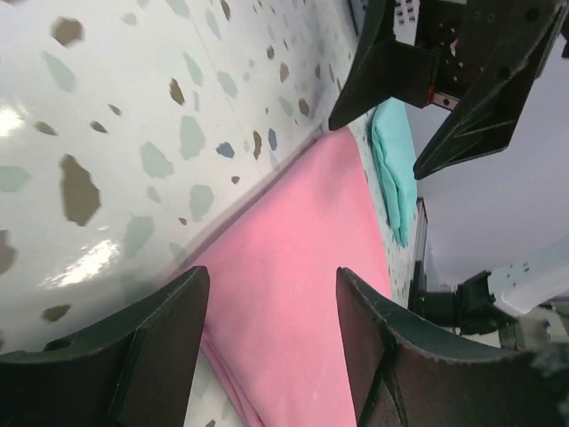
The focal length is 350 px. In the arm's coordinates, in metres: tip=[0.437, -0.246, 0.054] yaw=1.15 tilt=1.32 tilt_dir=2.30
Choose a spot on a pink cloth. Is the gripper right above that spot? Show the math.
Pink cloth: at (271, 342)
Where the gripper would land: (196, 277)
Gap right in the image: about 0.047 m
Gap up in the image: about -0.035 m
Image right, in the arm's axes = (cos(yaw), sin(yaw)) = (cos(1.15), sin(1.15)) = (0.408, 0.913)
Image up, in the arm's axes = (-sin(yaw), cos(yaw)) = (-0.913, 0.408)
Move = gap right * image right + gap up * image up = 0.047 * (0.408, 0.913) + (-0.035) * (-0.913, 0.408) = (0.051, 0.029) m
Goal = tip + move = (0.437, -0.246) + (0.051, 0.029) = (0.488, -0.217) m
Distance to move = sqrt(0.051^2 + 0.029^2) = 0.059 m
Lined up (within 0.02 m)? 0.059 >= 0.02, so no
